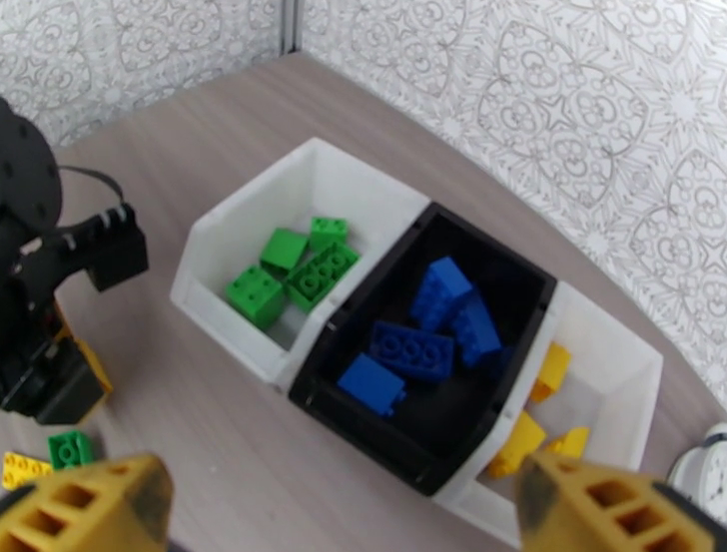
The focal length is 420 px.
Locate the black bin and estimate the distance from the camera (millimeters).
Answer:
[541, 279], 300 millimeters

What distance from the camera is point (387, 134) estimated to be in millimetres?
508

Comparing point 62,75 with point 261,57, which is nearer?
point 62,75

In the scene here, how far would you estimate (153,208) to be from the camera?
15.30 inches

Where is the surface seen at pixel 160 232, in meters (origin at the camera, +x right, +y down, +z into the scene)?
(-0.198, -0.043, 0.372)

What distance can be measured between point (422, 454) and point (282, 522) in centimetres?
10.8

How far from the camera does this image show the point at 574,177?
43.3cm

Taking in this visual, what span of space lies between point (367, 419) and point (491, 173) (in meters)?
0.39

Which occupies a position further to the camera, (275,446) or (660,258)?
(660,258)

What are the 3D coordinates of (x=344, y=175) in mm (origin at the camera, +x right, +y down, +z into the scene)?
(-17, -87, 355)

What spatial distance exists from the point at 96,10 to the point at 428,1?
455 millimetres

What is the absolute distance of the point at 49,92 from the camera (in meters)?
0.41

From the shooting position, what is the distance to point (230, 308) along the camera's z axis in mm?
286

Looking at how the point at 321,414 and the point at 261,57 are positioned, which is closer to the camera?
the point at 321,414

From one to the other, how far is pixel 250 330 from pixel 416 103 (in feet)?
1.40

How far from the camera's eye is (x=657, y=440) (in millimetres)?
308

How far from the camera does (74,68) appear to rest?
0.42 metres

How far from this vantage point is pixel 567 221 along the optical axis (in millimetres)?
470
